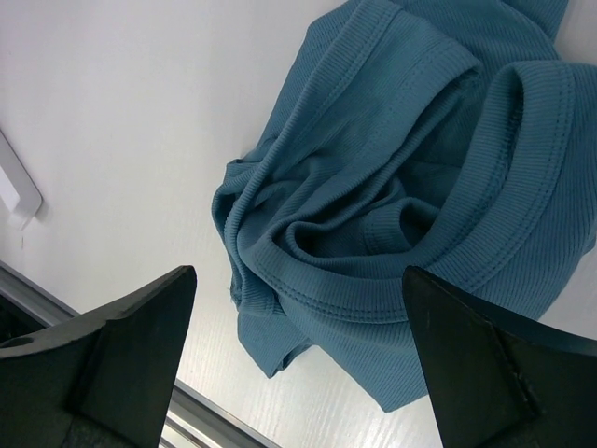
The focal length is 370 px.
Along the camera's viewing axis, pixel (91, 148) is 32.4 cm out.
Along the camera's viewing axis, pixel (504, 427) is 7.8 cm out.
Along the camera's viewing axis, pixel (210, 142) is 26.6 cm out.
